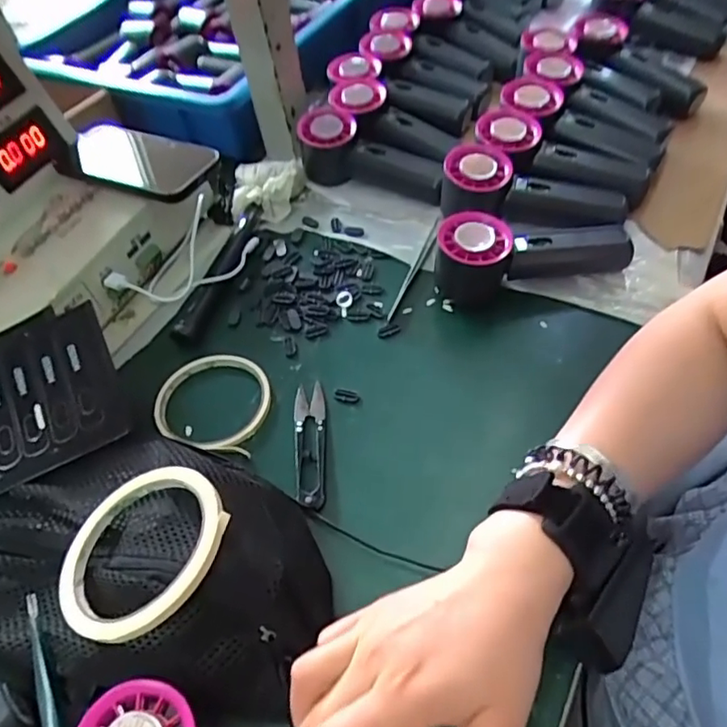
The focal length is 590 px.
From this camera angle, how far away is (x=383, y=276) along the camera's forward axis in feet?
1.696

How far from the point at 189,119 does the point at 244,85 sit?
0.084 meters

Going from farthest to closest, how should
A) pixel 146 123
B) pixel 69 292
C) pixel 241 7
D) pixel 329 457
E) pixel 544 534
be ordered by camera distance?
pixel 146 123 → pixel 241 7 → pixel 69 292 → pixel 329 457 → pixel 544 534

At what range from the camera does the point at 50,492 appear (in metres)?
0.373

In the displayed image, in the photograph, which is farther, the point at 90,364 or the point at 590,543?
the point at 90,364

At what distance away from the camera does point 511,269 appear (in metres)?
0.474

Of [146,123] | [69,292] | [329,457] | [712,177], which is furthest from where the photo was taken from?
[146,123]

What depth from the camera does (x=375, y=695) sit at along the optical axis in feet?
0.807

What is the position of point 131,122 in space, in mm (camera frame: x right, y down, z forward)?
(-278, -289, 706)

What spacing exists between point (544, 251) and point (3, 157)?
1.562 ft

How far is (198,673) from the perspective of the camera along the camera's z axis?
303 mm

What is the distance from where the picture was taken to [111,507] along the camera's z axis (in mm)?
345

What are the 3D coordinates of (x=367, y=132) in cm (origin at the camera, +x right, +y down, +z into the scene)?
(0.4, -23.5, 59.7)

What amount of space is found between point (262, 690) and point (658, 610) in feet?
0.846

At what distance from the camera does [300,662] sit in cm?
27.4

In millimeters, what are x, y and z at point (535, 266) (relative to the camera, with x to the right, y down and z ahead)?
(138, -78, 474)

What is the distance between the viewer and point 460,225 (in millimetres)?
460

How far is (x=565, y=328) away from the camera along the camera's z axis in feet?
1.532

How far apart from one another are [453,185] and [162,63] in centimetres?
44.5

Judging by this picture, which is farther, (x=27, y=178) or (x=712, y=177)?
(x=712, y=177)

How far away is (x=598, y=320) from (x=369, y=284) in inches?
7.44

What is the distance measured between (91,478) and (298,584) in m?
0.157
